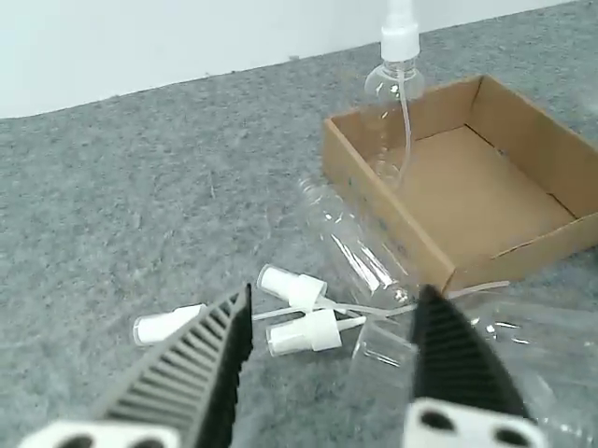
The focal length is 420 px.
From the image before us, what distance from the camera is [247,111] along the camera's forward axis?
0.429 metres

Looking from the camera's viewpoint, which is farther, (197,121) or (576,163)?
(197,121)

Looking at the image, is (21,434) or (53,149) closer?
(21,434)

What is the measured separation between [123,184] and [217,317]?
28.8cm

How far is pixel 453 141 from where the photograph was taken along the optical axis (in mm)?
379

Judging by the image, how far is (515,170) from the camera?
35.1 centimetres

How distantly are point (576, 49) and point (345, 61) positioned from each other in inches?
10.22

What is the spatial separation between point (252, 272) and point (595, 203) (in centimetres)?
24.6

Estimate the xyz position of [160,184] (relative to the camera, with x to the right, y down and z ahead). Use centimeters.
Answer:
(-11.8, -3.7, 36.0)

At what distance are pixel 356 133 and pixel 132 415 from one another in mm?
306

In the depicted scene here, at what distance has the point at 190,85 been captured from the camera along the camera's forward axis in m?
0.464

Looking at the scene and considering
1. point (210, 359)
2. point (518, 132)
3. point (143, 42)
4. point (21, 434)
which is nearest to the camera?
point (210, 359)

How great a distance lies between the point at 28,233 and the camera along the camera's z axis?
32.7 centimetres

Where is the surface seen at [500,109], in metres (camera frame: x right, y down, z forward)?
(0.169, -0.099, 0.354)

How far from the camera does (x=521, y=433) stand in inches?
2.80

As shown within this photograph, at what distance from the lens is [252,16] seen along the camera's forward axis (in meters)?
0.487

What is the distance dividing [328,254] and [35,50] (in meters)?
0.389

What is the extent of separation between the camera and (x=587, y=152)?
0.960 ft

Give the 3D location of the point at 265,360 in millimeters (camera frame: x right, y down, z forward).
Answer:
(-18, 75, 239)

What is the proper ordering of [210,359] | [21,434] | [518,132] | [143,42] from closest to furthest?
[210,359], [21,434], [518,132], [143,42]

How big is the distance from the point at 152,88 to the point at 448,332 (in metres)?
0.496

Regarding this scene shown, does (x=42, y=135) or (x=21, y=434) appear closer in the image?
(x=21, y=434)

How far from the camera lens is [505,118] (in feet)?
1.150
